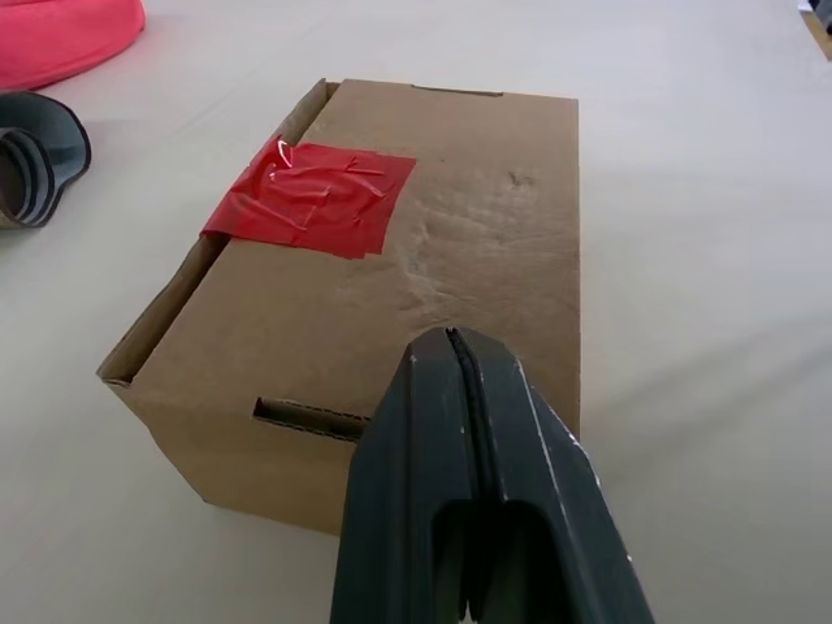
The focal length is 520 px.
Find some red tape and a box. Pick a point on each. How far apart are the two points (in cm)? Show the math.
Red tape: at (310, 195), depth: about 13.2 cm
Box: at (255, 369), depth: about 9.5 cm
Difference across the image: about 4.1 cm
Depth difference = 13.2 - 9.5 = 3.7 cm
Distance = sqrt(difference across the image^2 + depth difference^2) = sqrt(4.1^2 + 3.7^2) = 5.5 cm
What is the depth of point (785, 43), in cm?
37.7
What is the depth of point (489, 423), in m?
0.065
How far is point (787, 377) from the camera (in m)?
0.165
